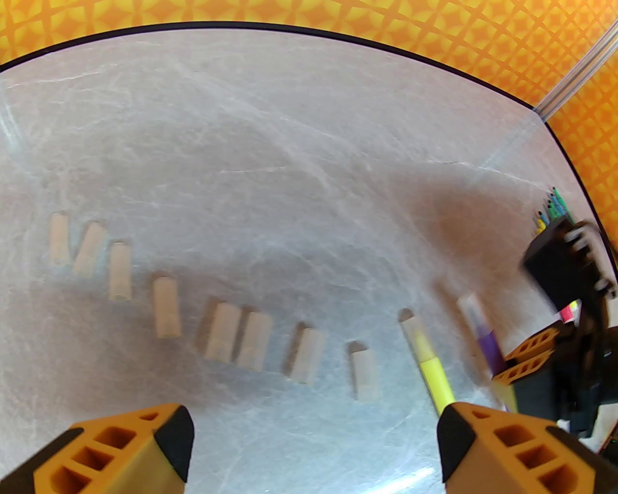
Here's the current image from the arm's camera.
**Question:** Out of point (267, 218) and point (527, 231), which one is the farther away?
**Answer:** point (527, 231)

**Question:** Give me the range from the camera to point (437, 296). Give it in meters. Number only.
**Answer:** 0.26

**Question:** distance point (68, 341) and point (252, 91)
Give it in meters. Number only.
**Answer:** 0.28

